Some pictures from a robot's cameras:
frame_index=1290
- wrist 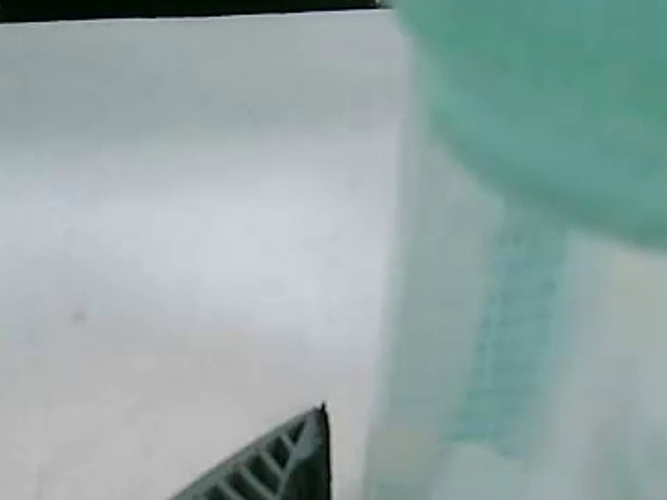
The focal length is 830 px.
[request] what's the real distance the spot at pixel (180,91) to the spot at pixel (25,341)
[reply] Going straight from the spot at pixel (180,91) to the spot at pixel (25,341) covers 0.150 m.
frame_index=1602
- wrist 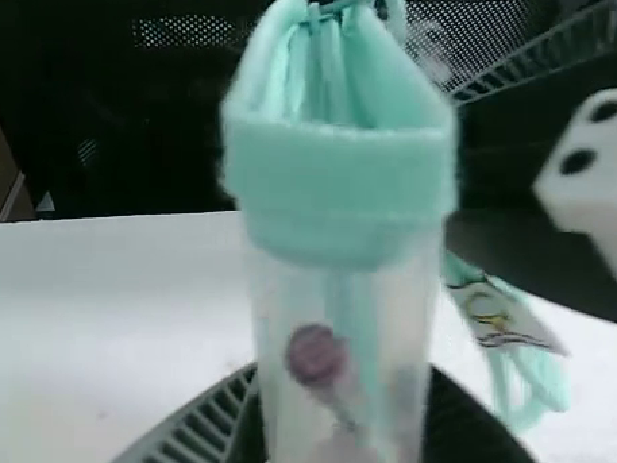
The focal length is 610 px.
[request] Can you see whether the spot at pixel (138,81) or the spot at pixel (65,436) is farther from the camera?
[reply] Of the spot at pixel (138,81) and the spot at pixel (65,436), the one with the larger depth is the spot at pixel (138,81).
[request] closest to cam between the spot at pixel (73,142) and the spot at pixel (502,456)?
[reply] Between the spot at pixel (73,142) and the spot at pixel (502,456), the one that comes first in depth is the spot at pixel (502,456).
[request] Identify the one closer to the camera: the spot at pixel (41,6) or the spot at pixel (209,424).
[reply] From the camera's viewpoint, the closer of the spot at pixel (41,6) and the spot at pixel (209,424) is the spot at pixel (209,424).
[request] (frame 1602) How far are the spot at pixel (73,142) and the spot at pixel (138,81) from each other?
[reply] Measured point to point, the spot at pixel (73,142) and the spot at pixel (138,81) are 0.100 m apart.
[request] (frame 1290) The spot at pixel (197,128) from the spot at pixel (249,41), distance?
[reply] Taking depth into account, the spot at pixel (197,128) and the spot at pixel (249,41) are 0.072 m apart.
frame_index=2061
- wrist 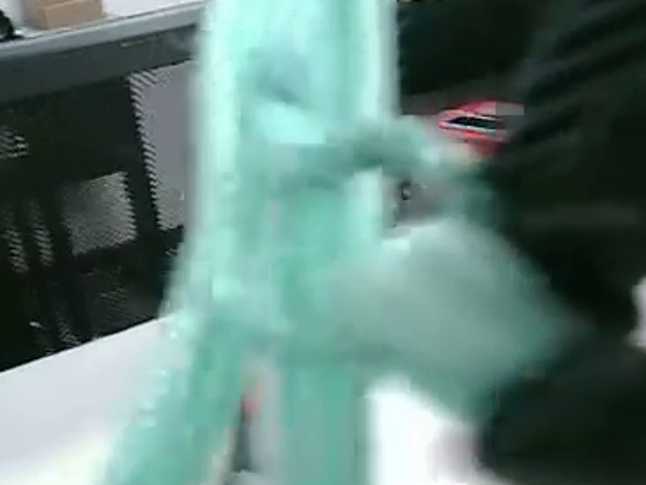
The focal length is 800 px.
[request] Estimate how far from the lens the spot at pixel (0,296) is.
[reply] From where the picture was taken, the spot at pixel (0,296) is about 0.526 m away.
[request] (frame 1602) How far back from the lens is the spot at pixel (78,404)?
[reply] The z-distance from the camera to the spot at pixel (78,404) is 0.312 m.
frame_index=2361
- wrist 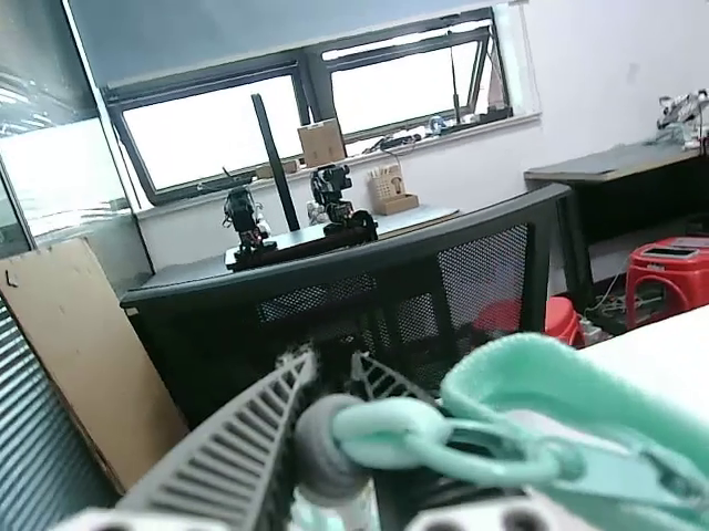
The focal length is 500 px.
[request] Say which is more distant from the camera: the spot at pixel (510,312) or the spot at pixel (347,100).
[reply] Seen from the camera, of the spot at pixel (510,312) and the spot at pixel (347,100) the further one is the spot at pixel (347,100).
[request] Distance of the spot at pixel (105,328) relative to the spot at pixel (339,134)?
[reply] A straight line from the spot at pixel (339,134) to the spot at pixel (105,328) would be 1.359 m long.
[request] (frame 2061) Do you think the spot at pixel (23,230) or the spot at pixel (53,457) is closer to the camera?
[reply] Comparing the spot at pixel (23,230) with the spot at pixel (53,457), the nearer to the camera is the spot at pixel (53,457).
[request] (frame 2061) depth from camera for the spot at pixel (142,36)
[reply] In camera coordinates, the spot at pixel (142,36) has a depth of 0.434 m.
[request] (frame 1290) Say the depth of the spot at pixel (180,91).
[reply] The camera sees the spot at pixel (180,91) at a depth of 0.395 m.
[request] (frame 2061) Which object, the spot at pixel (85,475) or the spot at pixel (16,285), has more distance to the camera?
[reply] Between the spot at pixel (85,475) and the spot at pixel (16,285), the greater distance from the camera belongs to the spot at pixel (16,285).
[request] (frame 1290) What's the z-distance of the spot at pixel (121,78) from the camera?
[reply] The distance from the camera to the spot at pixel (121,78) is 0.401 m.
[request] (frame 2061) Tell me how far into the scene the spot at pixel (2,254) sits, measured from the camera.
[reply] Seen from the camera, the spot at pixel (2,254) lies at a depth of 0.507 m.
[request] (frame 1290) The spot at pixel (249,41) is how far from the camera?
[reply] The depth of the spot at pixel (249,41) is 0.425 m.
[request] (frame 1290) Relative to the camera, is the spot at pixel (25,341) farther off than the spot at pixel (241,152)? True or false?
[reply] false
